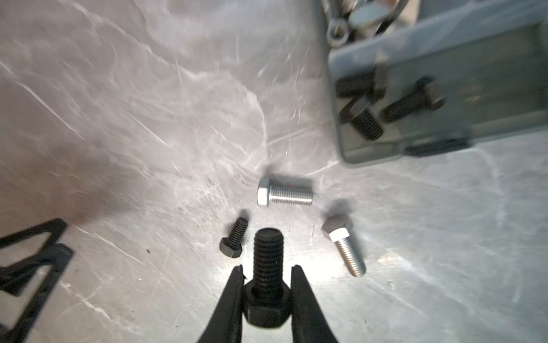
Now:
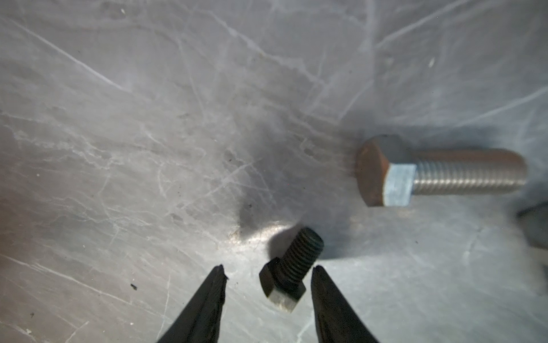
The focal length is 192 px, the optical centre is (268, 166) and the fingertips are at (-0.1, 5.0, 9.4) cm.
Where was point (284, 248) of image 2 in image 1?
[230, 230]
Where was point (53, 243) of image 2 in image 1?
[109, 219]
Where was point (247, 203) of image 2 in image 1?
[214, 204]
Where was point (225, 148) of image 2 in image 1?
[207, 176]
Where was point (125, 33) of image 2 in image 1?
[174, 125]
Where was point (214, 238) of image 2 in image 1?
[197, 222]
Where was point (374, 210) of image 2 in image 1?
[269, 211]
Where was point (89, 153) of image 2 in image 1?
[144, 172]
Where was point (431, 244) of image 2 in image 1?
[296, 233]
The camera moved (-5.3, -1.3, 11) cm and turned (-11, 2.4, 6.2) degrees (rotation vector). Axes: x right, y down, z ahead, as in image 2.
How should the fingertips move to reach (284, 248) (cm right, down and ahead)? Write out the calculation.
In image 1: (230, 230)
Lens distortion: small
With the camera's turn undone = (230, 230) rotated by (11, -2.4, -6.2) degrees = (228, 195)
Parallax in x = 228 - 284 = -56 px
Pixels from centre = 228 - 268 = -40 px
Depth = (focal length · move right - pixels from centre · move ahead) / parallax = (192 · (-5.3) - (-40) · 11) / (-56) = (-1017.6 - (-440)) / (-56) = -577.6 / (-56) = 10.3 cm
Right of the camera ≈ 0.9 cm
Down from the camera ≈ 4.2 cm
Offset = (right, down, depth) - fingertips = (0.9, 4.2, 10.3) - (-0.1, 5.0, 9.4) = (1.0, -0.8, 0.9) cm
Between the fingers? maybe
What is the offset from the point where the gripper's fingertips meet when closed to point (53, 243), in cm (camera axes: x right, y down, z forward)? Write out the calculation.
In image 1: (109, 219)
Lens distortion: small
With the camera's turn undone = (109, 219) rotated by (11, -2.4, -6.2) degrees = (107, 199)
Parallax in x = 107 - 53 = 54 px
Pixels from centre = 107 - 268 = -161 px
Depth = (focal length · move right - pixels from centre · move ahead) / parallax = (192 · (-5.3) - (-161) · 11) / 54 = (-1017.6 - (-1771)) / 54 = 753.4 / 54 = 14.0 cm
Right of the camera ≈ -15.7 cm
Down from the camera ≈ 5.2 cm
Offset = (right, down, depth) - fingertips = (-15.7, 5.2, 14.0) - (-0.1, 5.0, 9.4) = (-15.6, 0.2, 4.6) cm
Between the fingers? no
